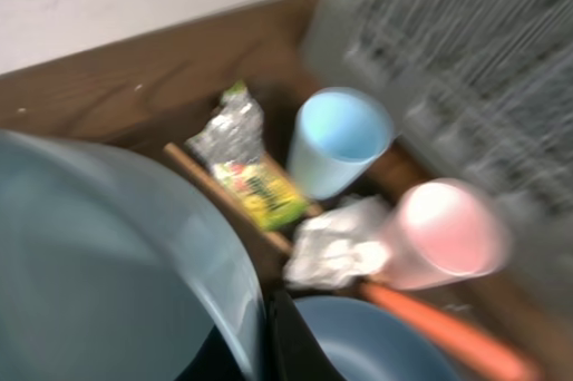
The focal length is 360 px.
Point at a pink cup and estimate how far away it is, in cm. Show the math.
Position in the image: (444, 235)
Edge pixels: (430, 181), (453, 281)
Size in the image = sqrt((453 - 430)^2 + (281 - 181)^2) = 103 px
Actual size: about 7.6 cm
Distance from the camera = focal length * actual size / size in the image = 360 * 7.6 / 103 = 26.6 cm
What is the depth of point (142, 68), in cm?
41.3
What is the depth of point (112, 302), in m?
0.12
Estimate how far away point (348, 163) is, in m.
0.28
